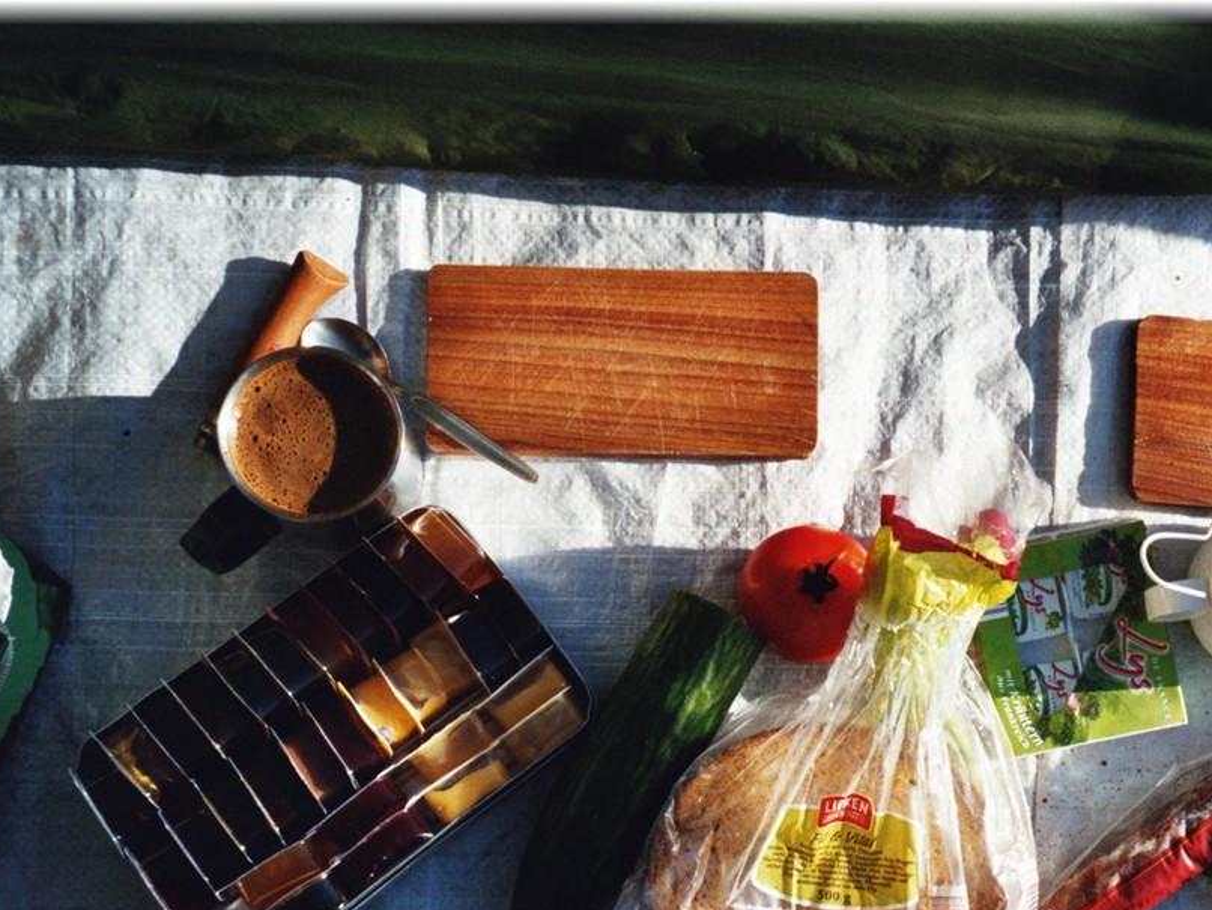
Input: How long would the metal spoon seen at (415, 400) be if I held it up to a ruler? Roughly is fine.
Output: Looks like 142 millimeters.
